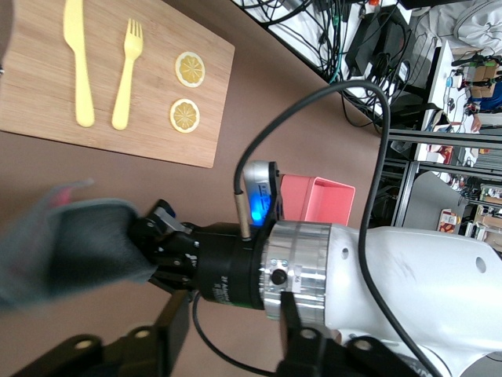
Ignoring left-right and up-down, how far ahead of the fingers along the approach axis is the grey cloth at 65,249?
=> 11.1 centimeters
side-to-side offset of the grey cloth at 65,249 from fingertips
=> left 16.2 centimeters
